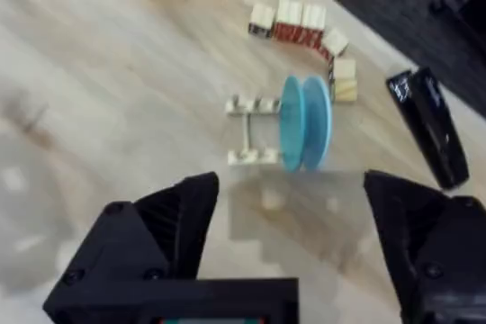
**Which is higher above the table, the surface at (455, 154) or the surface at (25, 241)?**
surface at (455, 154)

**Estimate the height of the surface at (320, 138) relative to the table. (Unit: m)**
0.100

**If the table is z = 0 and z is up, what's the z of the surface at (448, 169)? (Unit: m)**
0.029

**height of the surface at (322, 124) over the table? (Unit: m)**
0.105

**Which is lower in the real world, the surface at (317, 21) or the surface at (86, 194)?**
surface at (86, 194)

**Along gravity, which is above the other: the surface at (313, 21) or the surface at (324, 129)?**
surface at (324, 129)

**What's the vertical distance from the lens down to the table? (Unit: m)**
0.444

